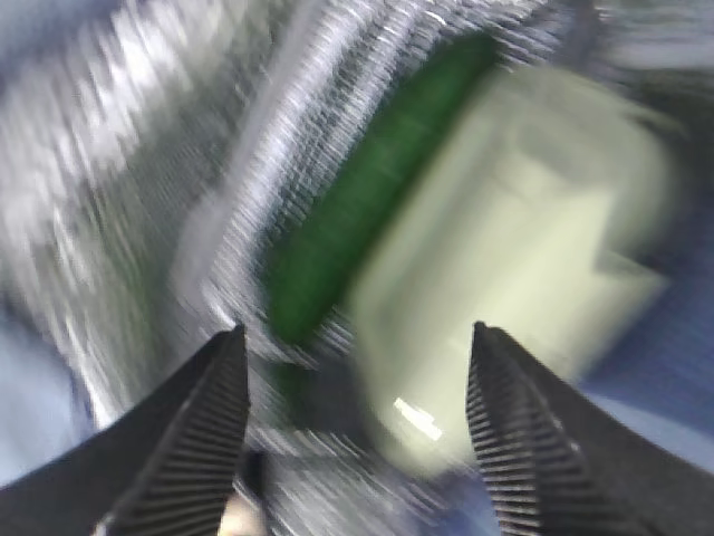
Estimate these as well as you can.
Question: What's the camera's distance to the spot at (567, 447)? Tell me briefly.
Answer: Estimated at 7.4 cm.

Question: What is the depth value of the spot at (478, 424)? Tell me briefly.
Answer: The camera is 11.2 cm from the spot at (478, 424).

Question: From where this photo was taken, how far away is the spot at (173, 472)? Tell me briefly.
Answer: It's about 7.6 cm away.

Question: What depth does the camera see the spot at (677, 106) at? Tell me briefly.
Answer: Approximately 19.4 cm.

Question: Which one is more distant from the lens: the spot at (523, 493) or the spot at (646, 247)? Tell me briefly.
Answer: Probably the spot at (646, 247).

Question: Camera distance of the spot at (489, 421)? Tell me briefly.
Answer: Its depth is about 10.5 cm.

